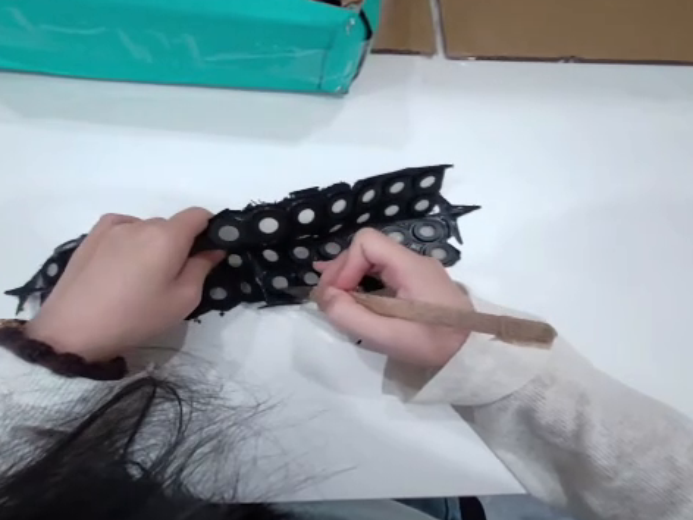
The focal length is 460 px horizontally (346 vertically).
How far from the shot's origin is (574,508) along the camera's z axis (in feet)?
0.82

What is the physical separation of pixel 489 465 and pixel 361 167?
269 mm

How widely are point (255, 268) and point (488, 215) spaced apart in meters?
0.17

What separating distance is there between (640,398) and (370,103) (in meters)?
0.31

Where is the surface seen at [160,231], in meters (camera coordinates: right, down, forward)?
(-0.090, -0.018, 0.219)

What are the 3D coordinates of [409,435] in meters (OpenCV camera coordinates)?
(0.036, 0.137, 0.261)

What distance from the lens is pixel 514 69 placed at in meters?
0.40

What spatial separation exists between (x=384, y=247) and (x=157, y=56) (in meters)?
0.24

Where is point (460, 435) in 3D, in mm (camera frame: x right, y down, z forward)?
(66, 138, 265)

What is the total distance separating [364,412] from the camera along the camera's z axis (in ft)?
0.87

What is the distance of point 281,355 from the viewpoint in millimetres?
277

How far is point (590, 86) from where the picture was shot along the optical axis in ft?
1.32

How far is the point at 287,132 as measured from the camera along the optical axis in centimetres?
34.5

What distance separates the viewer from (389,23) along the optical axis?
1.313ft

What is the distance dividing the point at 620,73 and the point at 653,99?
0.127 feet

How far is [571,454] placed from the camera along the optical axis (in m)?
0.24

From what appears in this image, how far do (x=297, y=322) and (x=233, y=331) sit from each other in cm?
4.0

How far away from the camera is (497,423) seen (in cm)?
24.9
